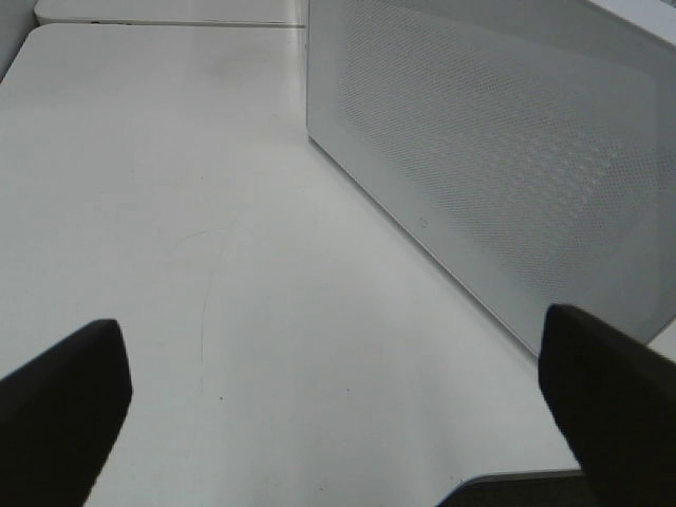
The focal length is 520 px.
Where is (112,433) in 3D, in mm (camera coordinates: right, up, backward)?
(-48, -44, -114)

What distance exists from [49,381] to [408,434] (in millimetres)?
315

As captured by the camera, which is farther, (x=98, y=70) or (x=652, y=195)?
(x=98, y=70)

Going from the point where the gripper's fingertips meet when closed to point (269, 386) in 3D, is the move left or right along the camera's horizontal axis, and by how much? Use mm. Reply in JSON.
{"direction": "left", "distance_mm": 49}

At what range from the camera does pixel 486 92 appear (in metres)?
0.33

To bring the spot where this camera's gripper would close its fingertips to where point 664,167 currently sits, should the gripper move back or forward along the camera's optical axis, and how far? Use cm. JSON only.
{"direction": "forward", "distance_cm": 13.5}

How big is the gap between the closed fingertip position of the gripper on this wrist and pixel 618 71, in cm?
22.1

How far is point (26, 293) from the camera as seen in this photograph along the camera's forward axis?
1.402 ft

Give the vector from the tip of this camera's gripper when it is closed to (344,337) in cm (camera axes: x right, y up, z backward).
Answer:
(0.7, -5.3, -29.3)

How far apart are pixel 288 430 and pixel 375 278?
5.81 inches

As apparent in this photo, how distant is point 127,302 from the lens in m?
0.43

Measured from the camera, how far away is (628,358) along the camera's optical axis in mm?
93

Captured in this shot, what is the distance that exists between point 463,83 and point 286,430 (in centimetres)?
26.4

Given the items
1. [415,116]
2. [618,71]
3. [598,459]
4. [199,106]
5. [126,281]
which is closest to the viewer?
[598,459]

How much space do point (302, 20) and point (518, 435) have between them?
60.1cm

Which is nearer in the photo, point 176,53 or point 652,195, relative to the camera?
point 652,195

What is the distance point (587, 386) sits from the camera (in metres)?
0.10

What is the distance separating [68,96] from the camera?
1.972ft

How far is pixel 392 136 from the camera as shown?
0.43m

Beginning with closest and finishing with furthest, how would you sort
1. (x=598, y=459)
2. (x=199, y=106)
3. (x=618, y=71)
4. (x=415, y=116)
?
(x=598, y=459) → (x=618, y=71) → (x=415, y=116) → (x=199, y=106)

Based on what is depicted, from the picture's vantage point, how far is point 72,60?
650 millimetres

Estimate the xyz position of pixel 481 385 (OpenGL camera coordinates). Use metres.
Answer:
(0.109, -0.116, -0.393)

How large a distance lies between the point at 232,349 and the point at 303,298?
71 millimetres

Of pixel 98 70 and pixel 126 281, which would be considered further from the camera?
pixel 98 70

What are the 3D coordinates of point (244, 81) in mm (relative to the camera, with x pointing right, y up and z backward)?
(-112, 181, -638)

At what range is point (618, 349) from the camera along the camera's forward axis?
9.6 cm

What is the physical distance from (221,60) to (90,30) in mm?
190
